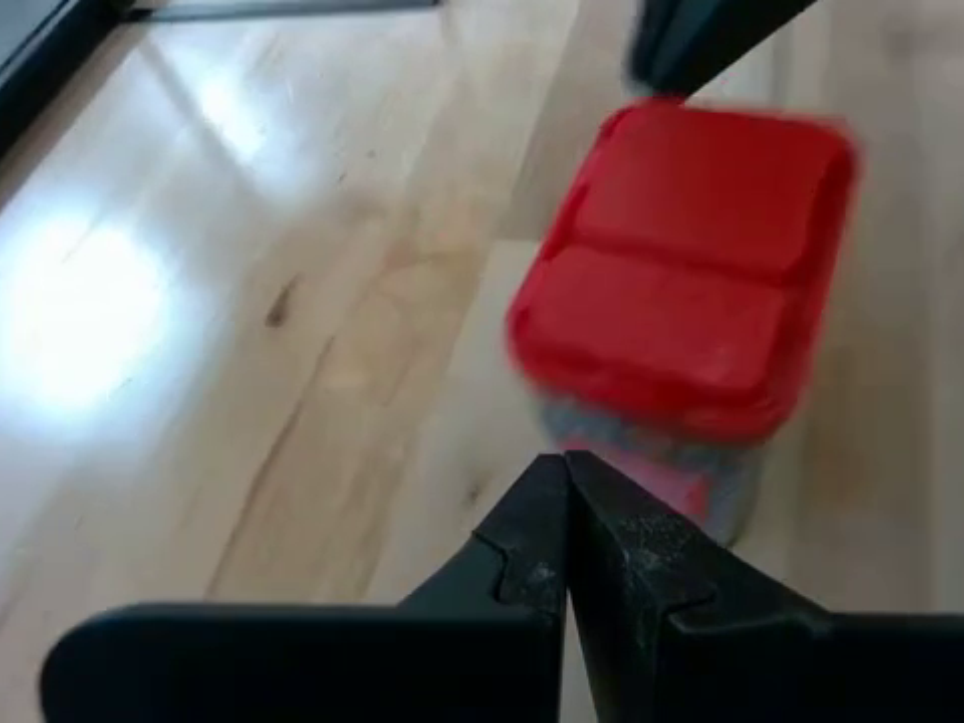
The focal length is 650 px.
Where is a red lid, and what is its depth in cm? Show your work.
Position in the image: (673, 298)
Edges: (553, 229), (824, 296)
Apparent span = √((824 − 553)² + (296 − 229)²) = 279 px
Actual span ≈ 4.5 cm
Depth = focal length × actual span ÷ apparent span = 650 × 4.5 ÷ 279 = 10.5 cm
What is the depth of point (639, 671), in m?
0.065
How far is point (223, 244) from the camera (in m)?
0.256
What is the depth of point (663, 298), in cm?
10.2
